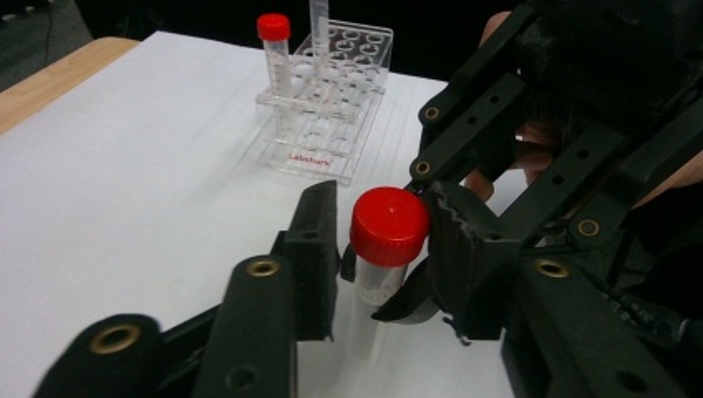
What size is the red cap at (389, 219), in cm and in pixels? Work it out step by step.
Physical size: about 2.3 cm
Opposite edges: (389, 188), (389, 266)
Size in the image = 266 - 188 = 78 px
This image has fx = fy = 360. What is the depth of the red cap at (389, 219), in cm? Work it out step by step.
Distance = focal length * physical size / size in the image = 360 * 2.3 / 78 = 10.6 cm
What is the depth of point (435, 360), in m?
0.221
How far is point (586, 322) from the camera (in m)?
0.055
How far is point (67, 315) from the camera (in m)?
0.229
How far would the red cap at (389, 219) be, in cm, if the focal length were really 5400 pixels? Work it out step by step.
Distance = focal length * physical size / size in the image = 5400 * 2.3 / 78 = 159.2 cm
